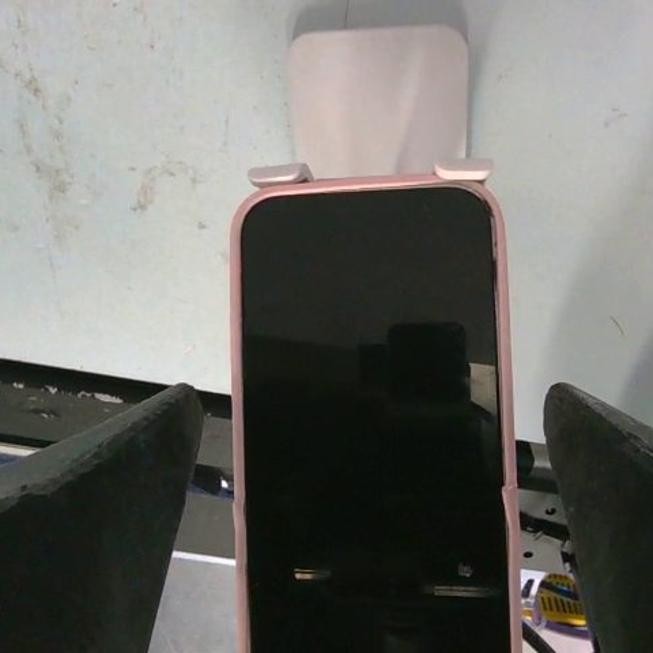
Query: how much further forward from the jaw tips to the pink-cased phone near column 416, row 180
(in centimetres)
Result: 5.2
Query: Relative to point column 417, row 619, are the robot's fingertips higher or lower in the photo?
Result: higher
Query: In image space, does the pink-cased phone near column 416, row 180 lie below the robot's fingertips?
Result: no
